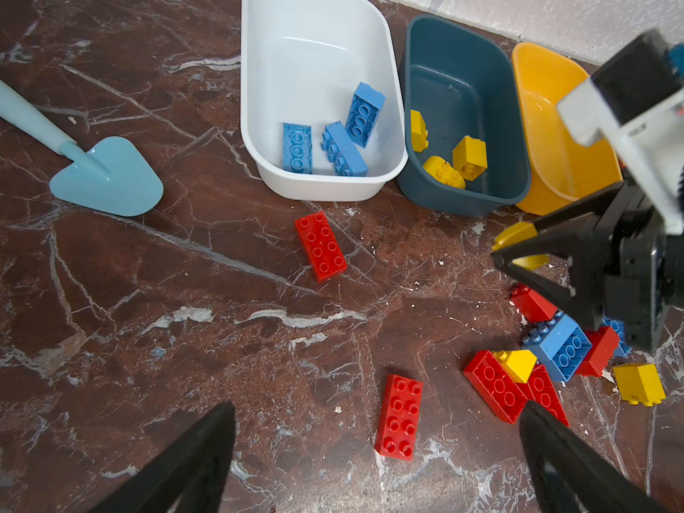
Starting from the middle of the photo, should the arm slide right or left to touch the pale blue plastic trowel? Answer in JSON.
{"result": "left"}

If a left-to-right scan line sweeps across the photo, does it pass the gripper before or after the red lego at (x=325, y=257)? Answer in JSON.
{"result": "after"}

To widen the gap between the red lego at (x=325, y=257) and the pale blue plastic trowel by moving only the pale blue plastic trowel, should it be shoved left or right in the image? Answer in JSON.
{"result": "left"}

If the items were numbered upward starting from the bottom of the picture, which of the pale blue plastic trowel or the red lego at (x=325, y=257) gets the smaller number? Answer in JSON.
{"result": "the red lego"}

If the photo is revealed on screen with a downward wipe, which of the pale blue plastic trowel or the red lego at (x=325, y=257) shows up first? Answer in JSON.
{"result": "the pale blue plastic trowel"}

